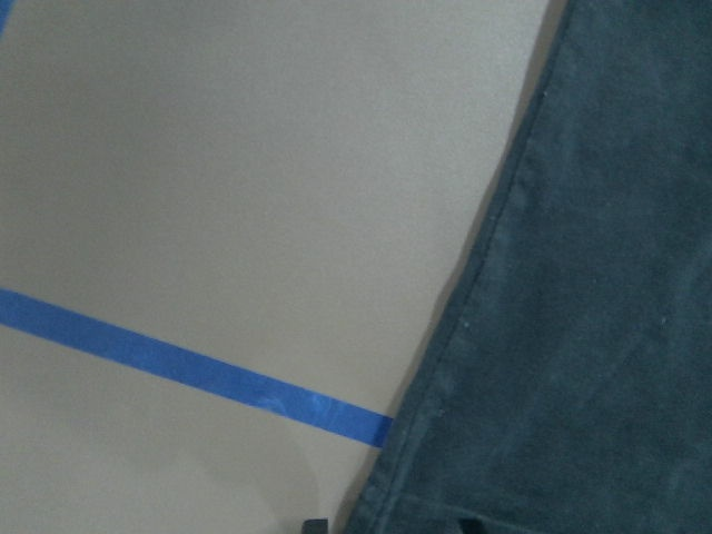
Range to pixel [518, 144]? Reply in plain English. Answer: Estimated at 188 mm.
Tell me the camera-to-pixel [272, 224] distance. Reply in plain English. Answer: That's 178 mm.
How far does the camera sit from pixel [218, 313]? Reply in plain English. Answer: About 177 mm from the camera.
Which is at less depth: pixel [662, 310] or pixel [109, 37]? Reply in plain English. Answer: Pixel [109, 37] is closer.
